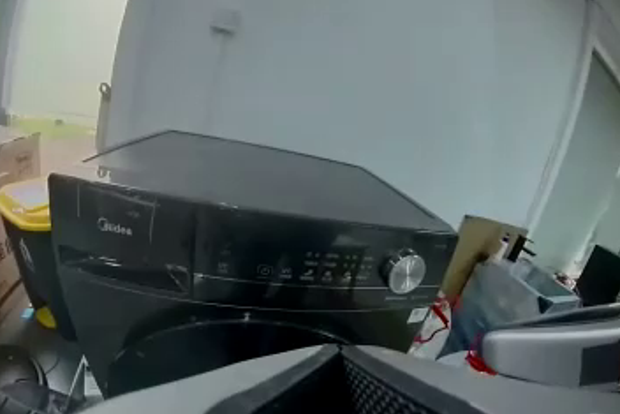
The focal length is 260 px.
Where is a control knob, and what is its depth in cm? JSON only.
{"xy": [402, 268], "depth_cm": 35.4}
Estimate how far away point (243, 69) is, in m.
0.826
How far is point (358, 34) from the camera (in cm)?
86.6
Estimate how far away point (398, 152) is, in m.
1.091
